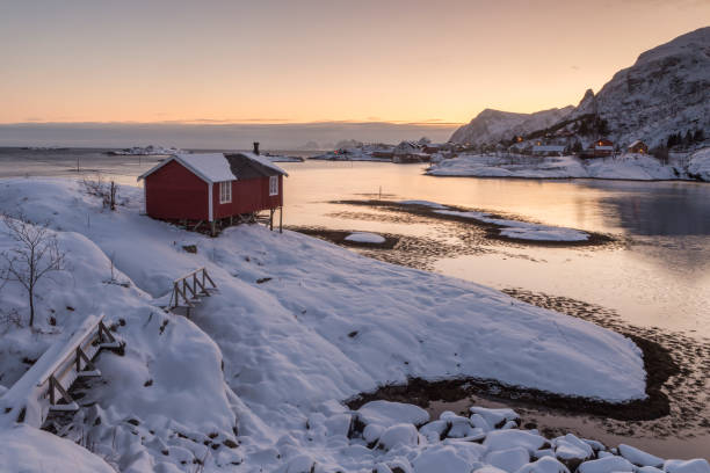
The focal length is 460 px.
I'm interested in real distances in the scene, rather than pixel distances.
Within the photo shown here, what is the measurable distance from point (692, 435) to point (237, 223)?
2500 cm

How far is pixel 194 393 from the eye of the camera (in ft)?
35.5

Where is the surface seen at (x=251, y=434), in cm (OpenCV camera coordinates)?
(-240, 457, 1058)

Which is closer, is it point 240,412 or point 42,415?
point 42,415

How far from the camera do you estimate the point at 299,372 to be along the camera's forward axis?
13.9 meters

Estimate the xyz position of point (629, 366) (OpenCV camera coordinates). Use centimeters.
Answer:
(954, 454, 1594)

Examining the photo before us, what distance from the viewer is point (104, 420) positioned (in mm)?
9086

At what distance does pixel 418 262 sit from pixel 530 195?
56973mm

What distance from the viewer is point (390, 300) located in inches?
802

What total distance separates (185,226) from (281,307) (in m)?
11.4

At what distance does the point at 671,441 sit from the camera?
1204 cm

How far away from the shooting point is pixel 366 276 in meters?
24.1

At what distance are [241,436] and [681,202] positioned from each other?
7566cm

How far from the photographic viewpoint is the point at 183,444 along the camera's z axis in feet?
30.3

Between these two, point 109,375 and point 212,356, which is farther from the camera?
point 212,356

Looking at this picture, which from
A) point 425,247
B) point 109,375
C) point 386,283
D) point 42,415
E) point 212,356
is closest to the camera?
point 42,415

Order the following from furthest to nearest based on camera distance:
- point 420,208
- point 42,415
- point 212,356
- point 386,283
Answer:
point 420,208
point 386,283
point 212,356
point 42,415

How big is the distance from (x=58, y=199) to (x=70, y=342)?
62.4ft

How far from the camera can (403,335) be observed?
1730cm

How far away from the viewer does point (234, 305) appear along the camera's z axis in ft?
54.8

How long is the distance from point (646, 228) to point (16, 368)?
50.9m

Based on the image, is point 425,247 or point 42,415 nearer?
point 42,415

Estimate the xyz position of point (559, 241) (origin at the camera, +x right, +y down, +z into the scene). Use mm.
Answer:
(17285, 441, 38688)
